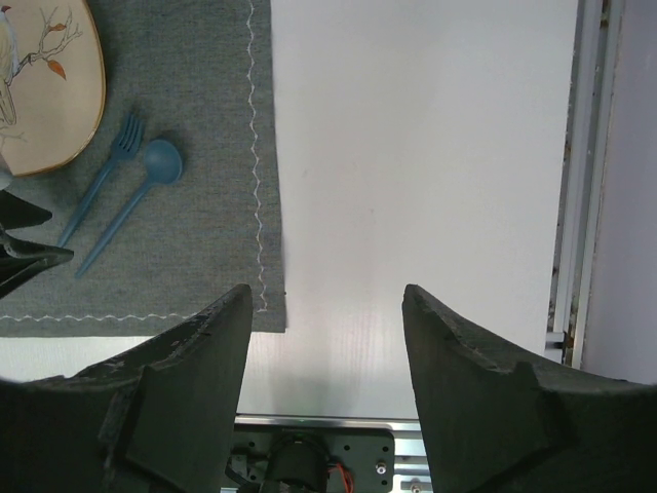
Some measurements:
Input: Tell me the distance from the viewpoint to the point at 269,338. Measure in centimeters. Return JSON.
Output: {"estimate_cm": 41.1}
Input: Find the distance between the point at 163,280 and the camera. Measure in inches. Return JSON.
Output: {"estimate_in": 16.0}
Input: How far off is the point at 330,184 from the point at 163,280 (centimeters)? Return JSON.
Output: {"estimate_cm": 19.5}
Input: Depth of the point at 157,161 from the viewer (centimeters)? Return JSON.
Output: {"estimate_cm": 38.3}
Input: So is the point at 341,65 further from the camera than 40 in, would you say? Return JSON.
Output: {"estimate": false}
